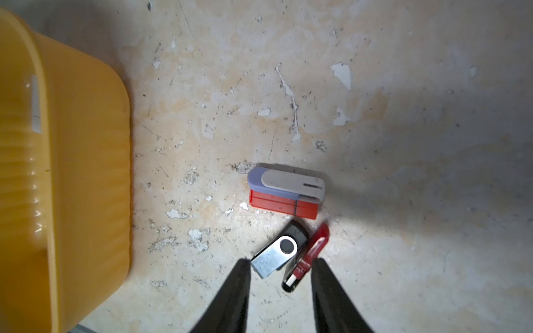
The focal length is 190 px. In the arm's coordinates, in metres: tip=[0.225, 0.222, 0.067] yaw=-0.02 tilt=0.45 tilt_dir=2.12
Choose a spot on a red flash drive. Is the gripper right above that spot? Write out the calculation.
Red flash drive: pixel (319, 239)
Spot straight below the gripper: (289, 227)
Offset right in the image ≈ 0.022 m
Offset up in the image ≈ -0.007 m
Image right, in the arm's axes = (cos(yaw), sin(yaw)) = (cos(-0.02), sin(-0.02)) = (1.000, -0.020)
Image up, in the arm's axes = (-sin(yaw), cos(yaw)) = (0.020, 1.000)
Move = offset right × image right + offset up × image up = 0.022 × (1.000, -0.020) + (-0.007) × (0.020, 1.000) = (0.022, -0.007) m
New position = tip + move = (0.225, 0.222) + (0.022, -0.007) = (0.247, 0.215) m
Distance to move = √(0.022² + (-0.007)²) = 0.023 m
Lined up (within 0.02 m)? 0.023 ≥ 0.02, so no
